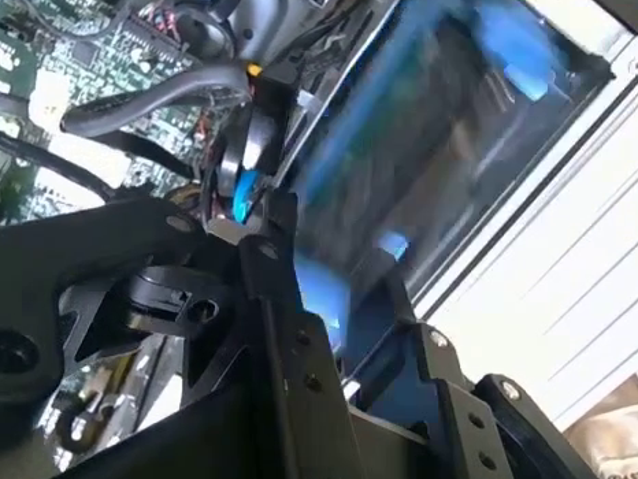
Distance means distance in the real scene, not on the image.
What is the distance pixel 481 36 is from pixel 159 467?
16.2 centimetres

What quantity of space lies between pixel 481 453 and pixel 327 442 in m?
0.028

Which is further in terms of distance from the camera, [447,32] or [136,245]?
[447,32]

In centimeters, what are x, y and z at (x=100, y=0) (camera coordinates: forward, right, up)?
(29.1, -11.7, 12.7)

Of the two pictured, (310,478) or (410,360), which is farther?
(410,360)

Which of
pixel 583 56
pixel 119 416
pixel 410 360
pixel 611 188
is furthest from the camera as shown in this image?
pixel 611 188

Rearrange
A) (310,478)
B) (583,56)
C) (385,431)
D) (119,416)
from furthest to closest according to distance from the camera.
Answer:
(119,416), (583,56), (385,431), (310,478)

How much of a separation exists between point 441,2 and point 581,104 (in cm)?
5.6

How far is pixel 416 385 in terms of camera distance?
107 mm

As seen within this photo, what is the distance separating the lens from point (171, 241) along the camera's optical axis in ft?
0.321

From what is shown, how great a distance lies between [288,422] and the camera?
7.0 cm

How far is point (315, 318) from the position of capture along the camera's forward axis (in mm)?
95

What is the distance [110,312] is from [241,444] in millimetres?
39

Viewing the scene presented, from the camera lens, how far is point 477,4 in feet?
0.560

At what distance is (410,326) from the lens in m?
0.122

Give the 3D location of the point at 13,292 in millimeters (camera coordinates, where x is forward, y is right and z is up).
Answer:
(70, -41, -7)

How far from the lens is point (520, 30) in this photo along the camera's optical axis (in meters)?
0.172

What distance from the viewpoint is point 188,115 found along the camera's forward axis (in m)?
0.316

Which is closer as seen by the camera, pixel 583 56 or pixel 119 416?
pixel 583 56

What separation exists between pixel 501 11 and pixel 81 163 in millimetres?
248

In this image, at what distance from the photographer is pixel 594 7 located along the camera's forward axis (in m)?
0.157

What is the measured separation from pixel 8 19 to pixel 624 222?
404mm

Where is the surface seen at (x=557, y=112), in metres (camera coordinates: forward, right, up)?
(0.188, 0.081, 0.043)
